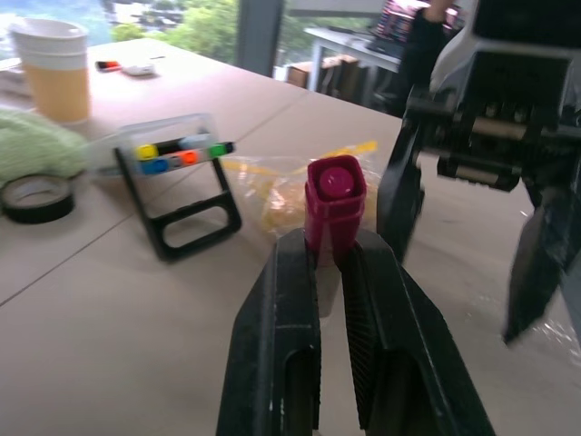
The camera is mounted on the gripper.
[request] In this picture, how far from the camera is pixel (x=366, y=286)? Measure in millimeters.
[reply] 73 millimeters or so.
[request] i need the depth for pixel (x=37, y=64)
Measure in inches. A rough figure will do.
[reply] I'd estimate 15 inches.
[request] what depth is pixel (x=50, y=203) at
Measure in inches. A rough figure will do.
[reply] The depth is 11 inches.
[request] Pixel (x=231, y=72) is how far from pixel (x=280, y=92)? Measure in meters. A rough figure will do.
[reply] It's about 0.12 meters.
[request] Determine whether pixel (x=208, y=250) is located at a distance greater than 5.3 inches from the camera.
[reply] yep
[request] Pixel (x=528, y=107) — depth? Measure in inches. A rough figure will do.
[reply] It's about 5 inches away.
